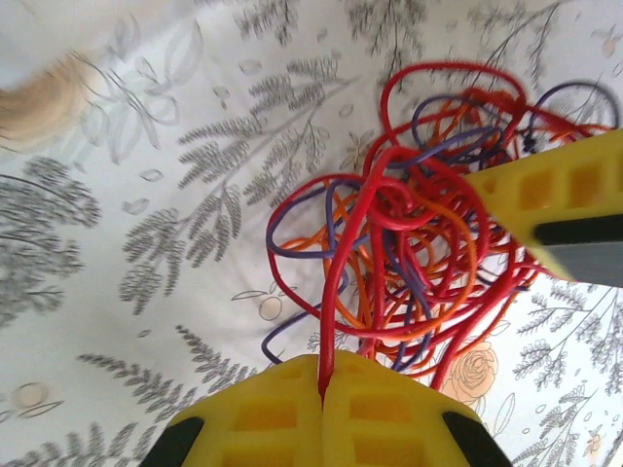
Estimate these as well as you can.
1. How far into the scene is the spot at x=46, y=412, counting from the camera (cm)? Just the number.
10.9
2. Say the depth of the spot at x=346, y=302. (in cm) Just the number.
14.2
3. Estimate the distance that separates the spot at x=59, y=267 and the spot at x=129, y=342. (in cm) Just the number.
3.0
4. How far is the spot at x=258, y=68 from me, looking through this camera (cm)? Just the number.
12.6
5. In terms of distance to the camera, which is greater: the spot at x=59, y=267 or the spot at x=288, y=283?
spot at x=288, y=283
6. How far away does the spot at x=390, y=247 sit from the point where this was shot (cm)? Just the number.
12.8
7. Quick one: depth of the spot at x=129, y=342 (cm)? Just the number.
11.6
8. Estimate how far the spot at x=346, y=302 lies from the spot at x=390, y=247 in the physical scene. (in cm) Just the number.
2.9
